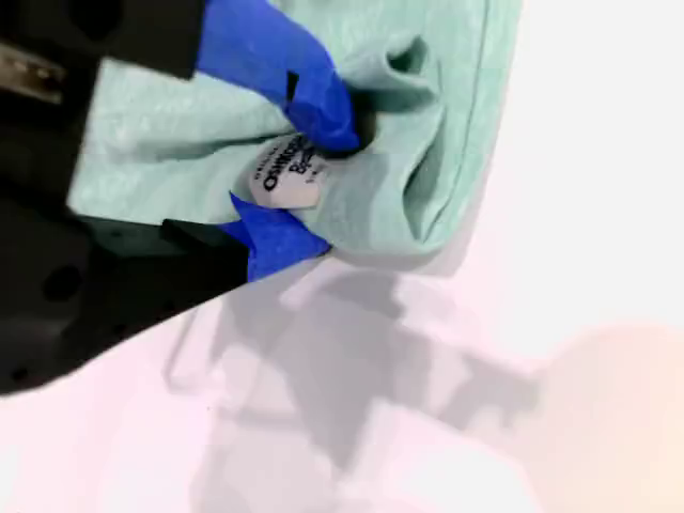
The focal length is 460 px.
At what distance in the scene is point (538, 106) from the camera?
0.325 ft

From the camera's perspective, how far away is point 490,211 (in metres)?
0.102

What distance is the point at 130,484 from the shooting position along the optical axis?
0.158m

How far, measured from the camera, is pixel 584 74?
0.095 meters

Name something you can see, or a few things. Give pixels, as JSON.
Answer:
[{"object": "tshirt", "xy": [160, 129]}]

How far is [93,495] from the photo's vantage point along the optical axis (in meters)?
0.168

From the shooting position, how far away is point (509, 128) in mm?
101

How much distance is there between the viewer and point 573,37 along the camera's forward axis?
0.096 meters
